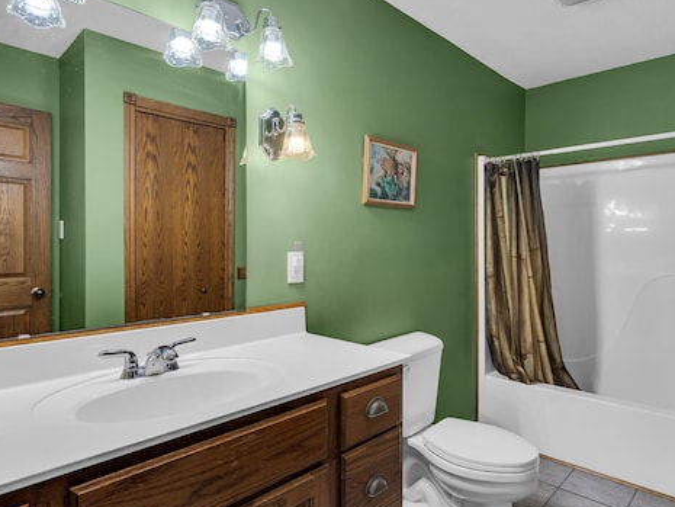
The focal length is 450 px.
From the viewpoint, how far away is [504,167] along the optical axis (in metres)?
2.45

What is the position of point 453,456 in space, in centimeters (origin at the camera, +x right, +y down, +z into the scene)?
(44, 77, 168)

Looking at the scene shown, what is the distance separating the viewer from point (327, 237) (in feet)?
6.06

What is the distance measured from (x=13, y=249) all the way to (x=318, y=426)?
0.85 m

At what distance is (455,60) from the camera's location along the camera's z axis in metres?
2.47

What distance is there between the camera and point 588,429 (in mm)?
2229

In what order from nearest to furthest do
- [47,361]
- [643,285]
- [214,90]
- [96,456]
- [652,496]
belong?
[96,456] < [47,361] < [214,90] < [652,496] < [643,285]

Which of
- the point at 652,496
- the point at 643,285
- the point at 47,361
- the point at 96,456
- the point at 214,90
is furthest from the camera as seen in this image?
the point at 643,285

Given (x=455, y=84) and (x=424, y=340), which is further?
(x=455, y=84)

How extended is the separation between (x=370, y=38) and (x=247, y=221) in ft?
3.45

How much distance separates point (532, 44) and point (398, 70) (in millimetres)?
867

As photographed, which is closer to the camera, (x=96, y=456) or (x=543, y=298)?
(x=96, y=456)

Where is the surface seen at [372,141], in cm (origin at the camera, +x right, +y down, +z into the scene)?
(16, -49, 199)

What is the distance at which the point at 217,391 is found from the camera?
127cm

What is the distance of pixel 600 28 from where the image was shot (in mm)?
2214

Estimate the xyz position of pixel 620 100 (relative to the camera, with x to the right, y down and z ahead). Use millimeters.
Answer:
(1760, -947, 2670)

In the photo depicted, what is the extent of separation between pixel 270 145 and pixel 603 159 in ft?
7.14

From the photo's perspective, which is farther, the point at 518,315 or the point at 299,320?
the point at 518,315

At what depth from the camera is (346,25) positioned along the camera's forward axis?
1.91m

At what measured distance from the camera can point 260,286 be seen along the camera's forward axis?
1622 mm

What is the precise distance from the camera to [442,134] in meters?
2.39

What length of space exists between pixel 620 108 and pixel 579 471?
214 cm

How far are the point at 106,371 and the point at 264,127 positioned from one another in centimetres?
91
